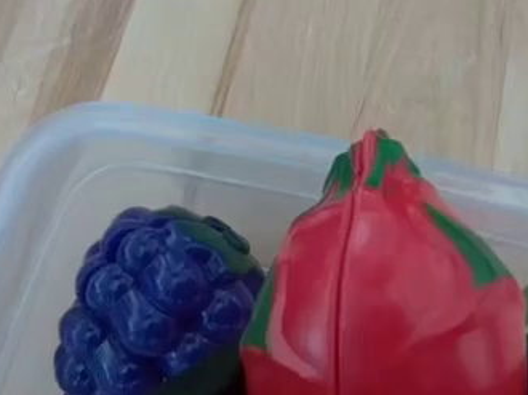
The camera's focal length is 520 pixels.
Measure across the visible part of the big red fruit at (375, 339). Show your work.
Physical size ≈ 4.3 cm
Edges: (244, 339), (524, 339)
Size in pixels = 524 − 244 = 280 px
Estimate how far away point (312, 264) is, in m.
0.07
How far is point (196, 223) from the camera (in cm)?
12.5
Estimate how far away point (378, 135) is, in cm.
8.6
